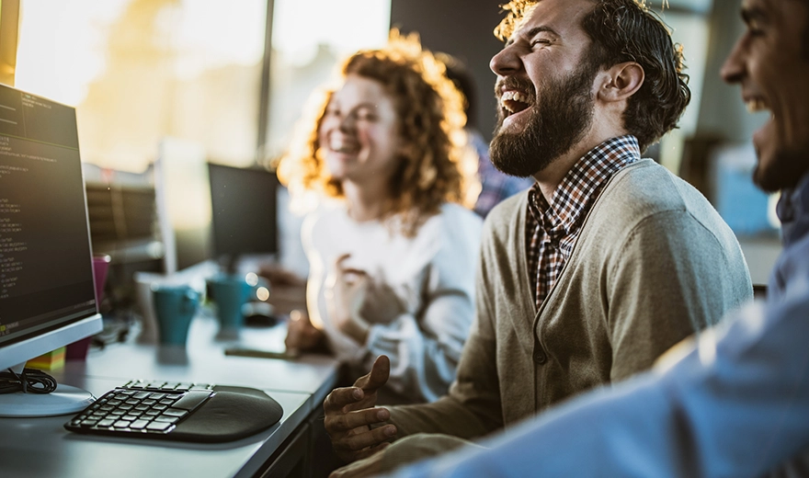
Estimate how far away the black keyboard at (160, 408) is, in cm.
101.2
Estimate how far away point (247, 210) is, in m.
2.373
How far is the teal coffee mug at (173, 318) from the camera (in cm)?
166.7
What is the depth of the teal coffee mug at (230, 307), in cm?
194.8
